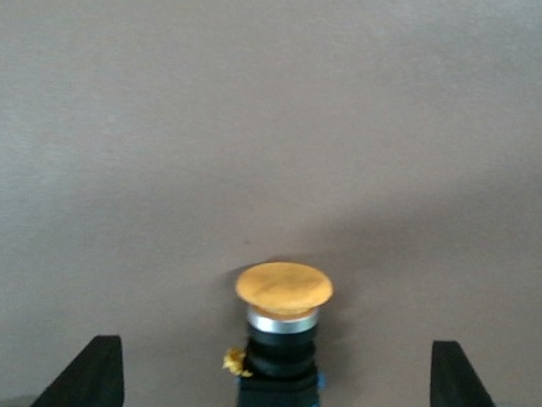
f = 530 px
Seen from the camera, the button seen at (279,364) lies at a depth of 214 mm.
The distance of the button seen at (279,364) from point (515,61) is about 158 mm.
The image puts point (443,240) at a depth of 228 mm.
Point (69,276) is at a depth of 241 mm.
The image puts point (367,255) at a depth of 232 mm.
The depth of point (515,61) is 211 mm.
